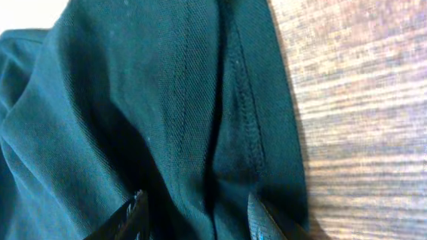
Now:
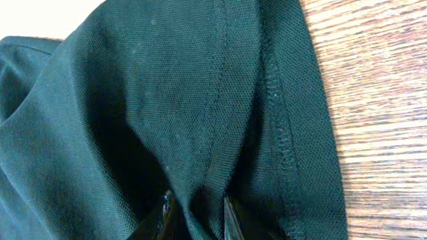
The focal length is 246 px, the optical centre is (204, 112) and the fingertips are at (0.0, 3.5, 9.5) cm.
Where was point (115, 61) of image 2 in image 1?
[95, 42]
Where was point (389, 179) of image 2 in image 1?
[341, 130]
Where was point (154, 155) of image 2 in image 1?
[136, 128]
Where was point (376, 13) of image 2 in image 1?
out of view
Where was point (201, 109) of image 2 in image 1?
[171, 80]
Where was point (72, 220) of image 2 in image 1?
[77, 191]
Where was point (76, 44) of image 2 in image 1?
[59, 30]
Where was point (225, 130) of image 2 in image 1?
[194, 98]
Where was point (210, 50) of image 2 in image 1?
[175, 23]
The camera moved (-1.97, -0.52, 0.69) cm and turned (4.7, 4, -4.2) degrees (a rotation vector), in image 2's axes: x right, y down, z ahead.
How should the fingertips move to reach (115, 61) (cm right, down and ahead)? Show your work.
In image 1: (95, 42)
Lens distortion: small
Corrected for the turn = (95, 42) rotated by (-4.7, -4, 4.2) degrees = (81, 53)
Parallax in x = 81 - 115 = -34 px
Pixels from centre = 81 - 204 = -123 px
Depth = (focal length · move right - pixels from centre · move ahead) / parallax = (246 · (-1.97) - (-123) · 0.69) / (-34) = (-484.62 - (-84.87)) / (-34) = -399.75 / (-34) = 11.8 cm
Right of the camera = (x - centre x) · depth / focal length = (115 - 204) · 11.8 / 246 = -4.3 cm
Down from the camera = (y - centre y) · depth / focal length = (61 - 112) · 11.8 / 246 = -2.4 cm
Offset = (right, down, depth) - fingertips = (-4.3, -2.4, 11.8) - (0.0, 3.5, 9.5) = (-4.3, -5.9, 2.3) cm
Would the fingertips close on that exact spot? no
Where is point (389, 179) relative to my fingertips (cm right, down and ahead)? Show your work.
In image 1: (341, 130)
Lens distortion: small
Corrected for the turn = (341, 130) rotated by (-4.7, -4, 4.2) degrees = (318, 159)
Parallax in x = 318 - 389 = -71 px
Pixels from centre = 318 - 204 = 114 px
Depth = (focal length · move right - pixels from centre · move ahead) / parallax = (246 · (-1.97) - 114 · 0.69) / (-71) = (-484.62 - 78.66) / (-71) = -563.28 / (-71) = 7.9 cm
Right of the camera = (x - centre x) · depth / focal length = (389 - 204) · 7.9 / 246 = 5.9 cm
Down from the camera = (y - centre y) · depth / focal length = (179 - 112) · 7.9 / 246 = 2.2 cm
Offset = (right, down, depth) - fingertips = (5.9, 2.2, 7.9) - (0.0, 3.5, 9.5) = (5.9, -1.3, -1.6) cm
Would the fingertips close on that exact spot? no
